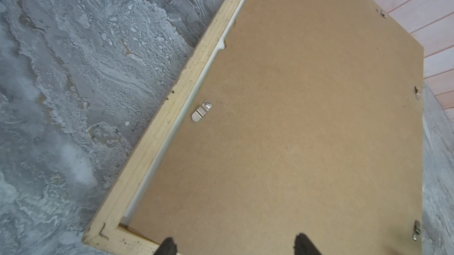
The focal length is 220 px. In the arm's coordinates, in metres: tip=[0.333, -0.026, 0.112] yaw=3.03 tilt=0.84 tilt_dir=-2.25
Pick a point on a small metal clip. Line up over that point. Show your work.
Small metal clip: pixel (199, 113)
Spot straight below the gripper: (177, 220)
Error right in the image ≈ 0.015 m
Error up in the image ≈ 0.079 m
Image right, in the arm's axes = (cos(yaw), sin(yaw)) = (cos(3.03), sin(3.03)) = (-0.994, 0.111)
Image up, in the arm's axes = (-sin(yaw), cos(yaw)) = (-0.111, -0.994)
Move = error right · image right + error up · image up = 0.015 · (-0.994, 0.111) + 0.079 · (-0.111, -0.994) = (-0.024, -0.077) m
Goal = tip + move = (0.333, -0.026) + (-0.024, -0.077) = (0.309, -0.103) m
Distance to move = √((-0.024)² + (-0.077)²) = 0.081 m
Already lined up (within 0.02 m)? 0.081 ≥ 0.02, so no
